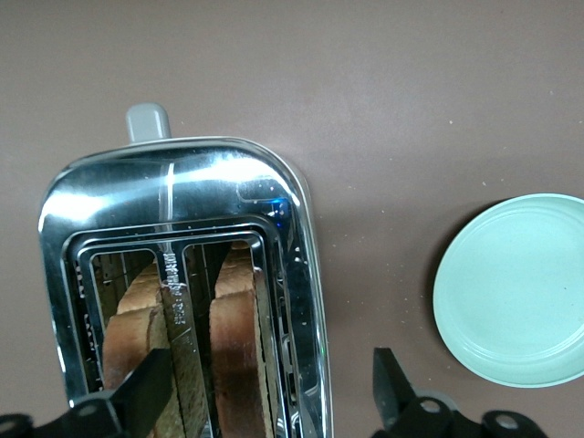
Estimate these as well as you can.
Which way to the mint-green plate at (x=509, y=283) from the tool tip, left or right?
=> right
Along the tool's pointing axis, how far past the tip is the mint-green plate at (x=509, y=283)? [centimeters]
=> 19.6 cm
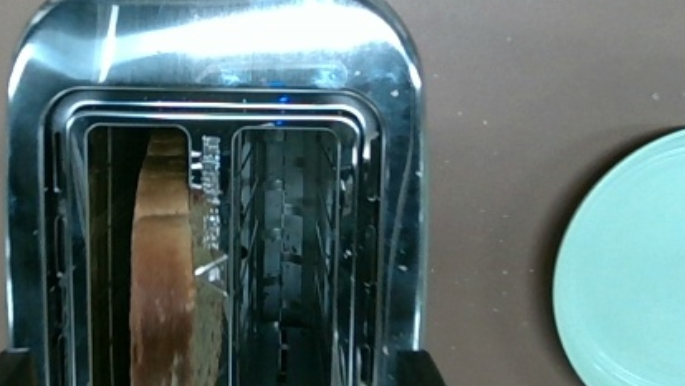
Which way to the toaster at (x=278, y=73) from the tool tip, left or right?
=> right
Along the tool's pointing axis, how far past the tip is the toaster at (x=278, y=73)? [centimeters]
=> 6.0 cm
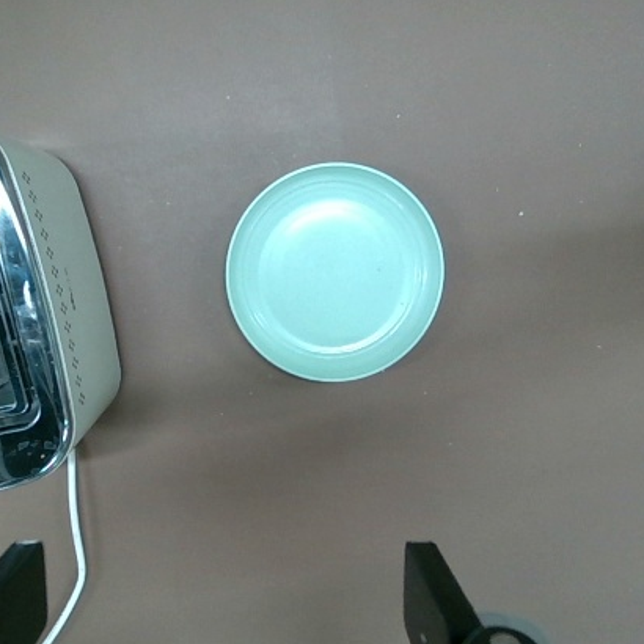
Which way to the plate at (x=335, y=269) from the tool tip, left or right?
=> right
Along the tool's pointing axis, how far past the tip is the plate at (x=335, y=269)? [centimeters]
=> 41.3 cm
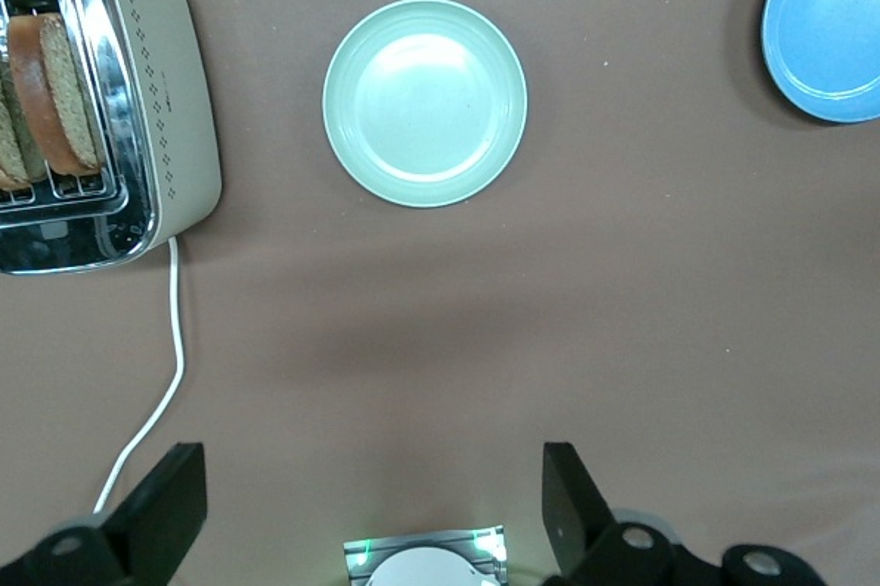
Which way to the slice at (x=47, y=87) from the tool tip, left or right?
=> left
Along the tool's pointing axis, how far past the tip is the slice at (x=47, y=87)? [centimeters]
=> 20.3 cm
